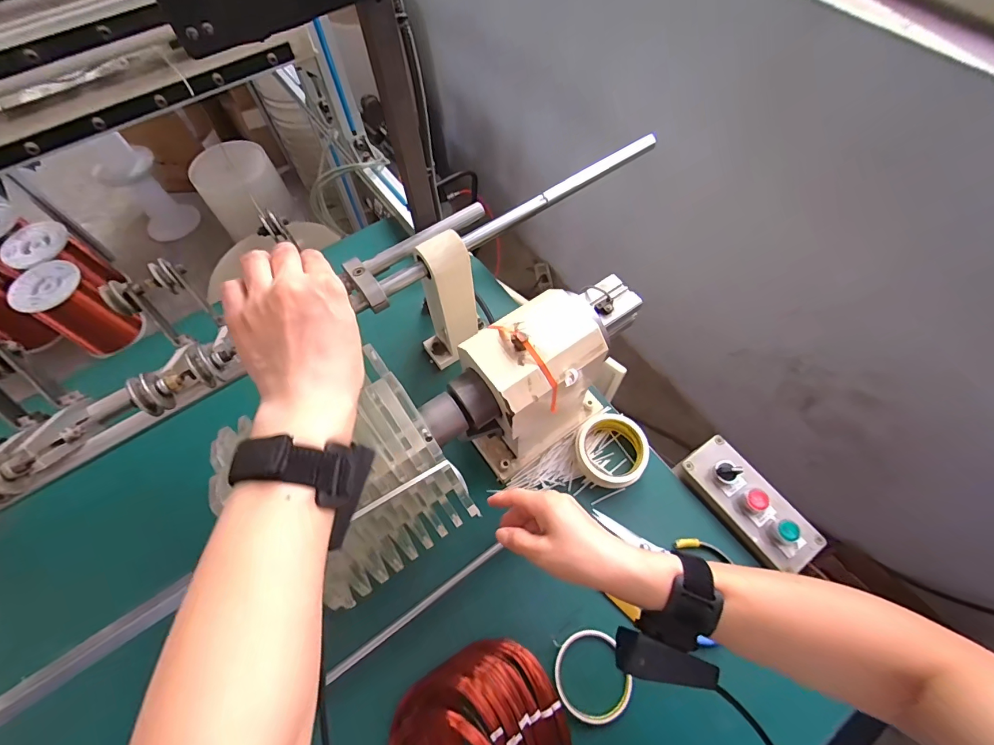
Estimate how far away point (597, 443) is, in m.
0.567
